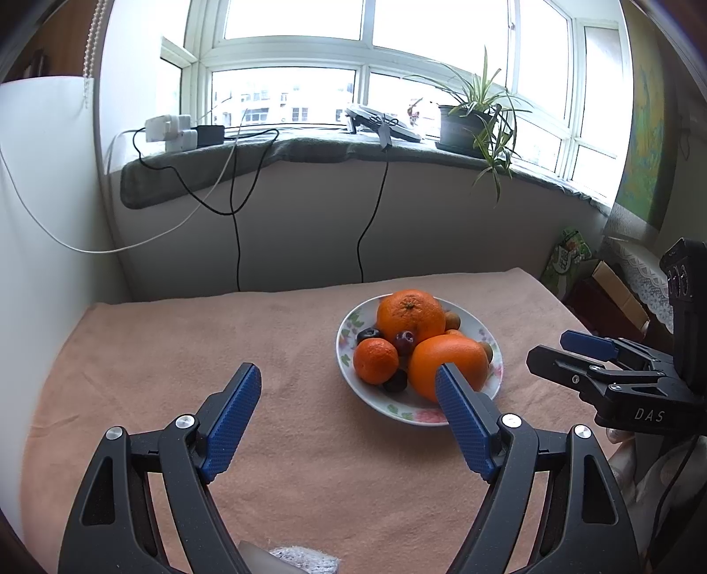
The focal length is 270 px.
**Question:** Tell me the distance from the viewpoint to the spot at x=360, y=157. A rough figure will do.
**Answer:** 43 cm

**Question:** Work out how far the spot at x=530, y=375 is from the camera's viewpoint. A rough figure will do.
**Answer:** 27 cm

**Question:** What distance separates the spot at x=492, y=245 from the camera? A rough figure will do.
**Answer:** 63 cm

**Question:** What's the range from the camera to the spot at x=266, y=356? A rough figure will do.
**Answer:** 28 cm

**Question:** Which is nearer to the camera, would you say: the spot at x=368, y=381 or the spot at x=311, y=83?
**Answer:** the spot at x=368, y=381

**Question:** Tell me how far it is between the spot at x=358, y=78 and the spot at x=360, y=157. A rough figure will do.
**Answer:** 88 cm

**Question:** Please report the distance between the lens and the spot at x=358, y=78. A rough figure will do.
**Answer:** 93 cm

